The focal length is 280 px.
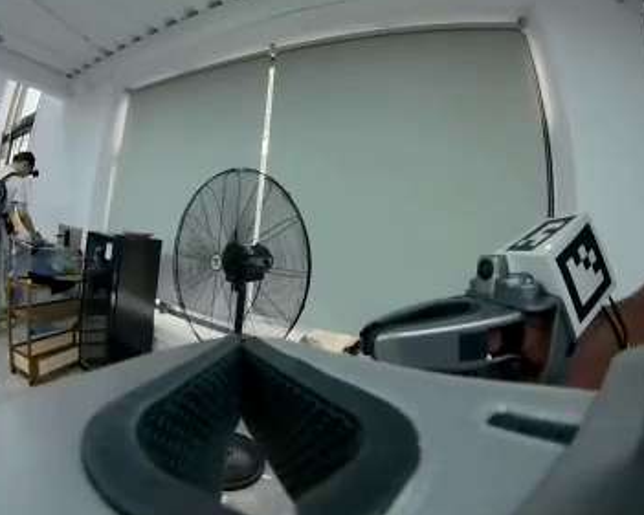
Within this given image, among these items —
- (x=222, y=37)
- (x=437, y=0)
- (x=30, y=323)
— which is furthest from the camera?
(x=222, y=37)

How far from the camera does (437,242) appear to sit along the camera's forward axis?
5.558 feet

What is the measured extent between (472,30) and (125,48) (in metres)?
3.119

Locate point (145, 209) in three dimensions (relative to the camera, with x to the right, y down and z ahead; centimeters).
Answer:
(-160.9, -40.6, 219.5)

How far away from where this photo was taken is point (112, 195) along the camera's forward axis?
2.309 metres

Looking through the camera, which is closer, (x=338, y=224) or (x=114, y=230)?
(x=338, y=224)

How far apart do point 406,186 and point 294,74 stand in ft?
3.808

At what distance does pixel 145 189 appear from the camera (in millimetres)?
2188

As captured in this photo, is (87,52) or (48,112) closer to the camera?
(87,52)

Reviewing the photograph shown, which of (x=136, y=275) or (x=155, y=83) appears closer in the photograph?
(x=136, y=275)

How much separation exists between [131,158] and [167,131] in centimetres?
55.8

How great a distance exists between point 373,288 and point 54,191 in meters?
3.697

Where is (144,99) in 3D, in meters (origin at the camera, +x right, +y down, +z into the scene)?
(-1.785, -1.627, 2.170)

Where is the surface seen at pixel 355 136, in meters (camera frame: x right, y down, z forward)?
(0.244, -0.780, 1.755)

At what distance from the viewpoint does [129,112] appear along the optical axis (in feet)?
7.318

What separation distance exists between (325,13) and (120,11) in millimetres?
1765

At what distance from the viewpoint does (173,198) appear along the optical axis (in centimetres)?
210.9

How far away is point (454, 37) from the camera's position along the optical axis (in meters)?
1.543

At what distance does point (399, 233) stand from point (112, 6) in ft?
9.365

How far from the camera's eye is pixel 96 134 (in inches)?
82.34

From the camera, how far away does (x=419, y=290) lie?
68.15 inches

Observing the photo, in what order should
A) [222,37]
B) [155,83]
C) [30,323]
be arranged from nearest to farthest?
[30,323], [222,37], [155,83]

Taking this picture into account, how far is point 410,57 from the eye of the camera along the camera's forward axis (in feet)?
5.326
